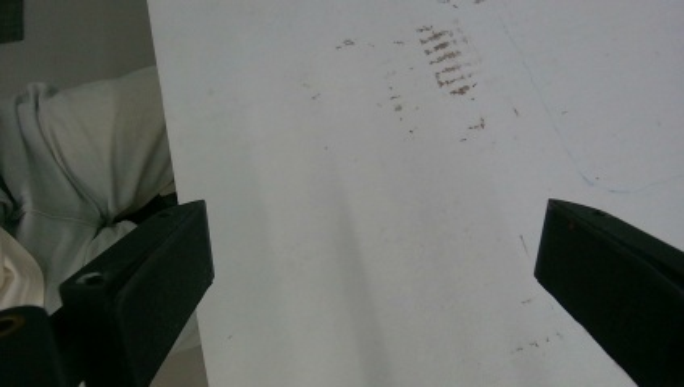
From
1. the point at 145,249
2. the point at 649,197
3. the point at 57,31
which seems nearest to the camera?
the point at 145,249

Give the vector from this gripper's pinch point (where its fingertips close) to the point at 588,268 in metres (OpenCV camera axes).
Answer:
(0.046, 0.010, -0.036)

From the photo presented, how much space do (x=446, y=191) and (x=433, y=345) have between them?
11.1 cm

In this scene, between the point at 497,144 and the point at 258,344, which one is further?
the point at 497,144

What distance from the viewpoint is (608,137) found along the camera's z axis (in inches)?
10.96

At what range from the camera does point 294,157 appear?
27.4 centimetres

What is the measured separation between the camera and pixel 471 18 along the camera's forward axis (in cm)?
30.8

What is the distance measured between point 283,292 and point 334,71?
0.596 feet

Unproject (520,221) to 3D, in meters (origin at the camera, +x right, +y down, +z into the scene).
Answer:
(0.133, 0.021, 0.261)

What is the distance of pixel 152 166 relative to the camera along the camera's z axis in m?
0.45

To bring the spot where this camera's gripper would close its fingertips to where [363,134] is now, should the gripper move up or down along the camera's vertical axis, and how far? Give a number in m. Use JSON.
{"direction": "up", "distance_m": 0.053}

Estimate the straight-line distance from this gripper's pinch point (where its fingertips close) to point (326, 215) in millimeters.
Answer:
151

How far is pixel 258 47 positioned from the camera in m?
0.30

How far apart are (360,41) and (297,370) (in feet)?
0.86

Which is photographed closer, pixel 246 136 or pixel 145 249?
pixel 145 249

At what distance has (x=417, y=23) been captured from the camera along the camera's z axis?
30.7 centimetres

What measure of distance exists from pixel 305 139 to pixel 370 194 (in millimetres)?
67

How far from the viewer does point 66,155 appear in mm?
398

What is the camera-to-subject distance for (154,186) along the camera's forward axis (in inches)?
18.40

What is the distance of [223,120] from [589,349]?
1.035 feet

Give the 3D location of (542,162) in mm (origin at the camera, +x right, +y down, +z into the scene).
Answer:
(158, -24, 273)

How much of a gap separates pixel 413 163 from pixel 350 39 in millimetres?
124

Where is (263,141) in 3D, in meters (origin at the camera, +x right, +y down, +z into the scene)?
(-0.061, -0.041, 0.278)

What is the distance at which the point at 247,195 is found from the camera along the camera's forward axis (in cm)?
26.6

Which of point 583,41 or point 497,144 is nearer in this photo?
point 497,144

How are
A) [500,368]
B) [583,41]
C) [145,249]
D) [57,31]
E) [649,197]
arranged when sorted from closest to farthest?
[145,249] → [500,368] → [649,197] → [583,41] → [57,31]

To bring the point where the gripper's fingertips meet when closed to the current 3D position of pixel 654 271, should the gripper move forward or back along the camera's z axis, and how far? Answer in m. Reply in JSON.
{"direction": "back", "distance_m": 0.050}
